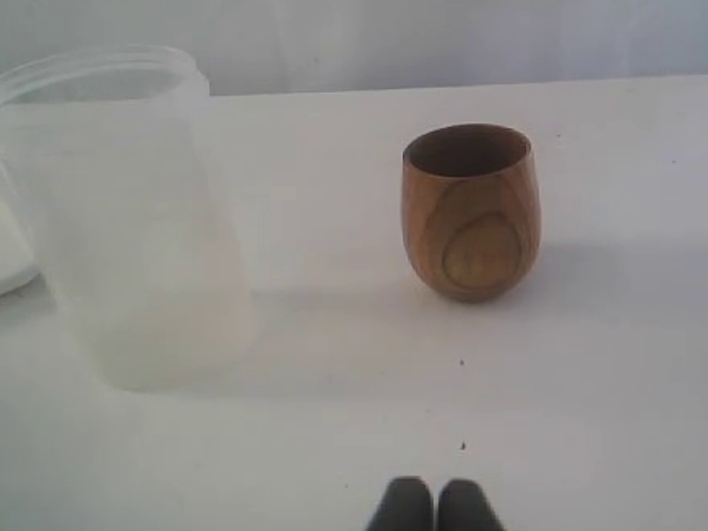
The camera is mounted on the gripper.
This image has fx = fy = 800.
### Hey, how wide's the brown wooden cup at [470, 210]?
7.8 cm

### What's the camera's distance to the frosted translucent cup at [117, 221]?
35.7 cm

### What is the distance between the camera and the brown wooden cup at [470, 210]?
41.9 cm

